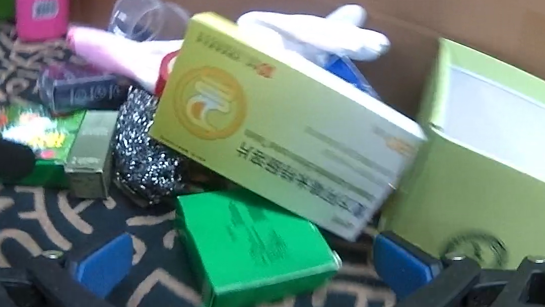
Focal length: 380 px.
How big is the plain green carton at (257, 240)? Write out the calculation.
Actual size: about 6.2 cm
Edge pixels: (189, 258), (315, 225)
Size in pixels = sqrt((315 - 189)^2 + (258 - 225)^2) = 130 px
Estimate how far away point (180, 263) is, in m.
0.171
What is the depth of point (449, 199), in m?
0.150
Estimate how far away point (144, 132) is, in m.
0.196
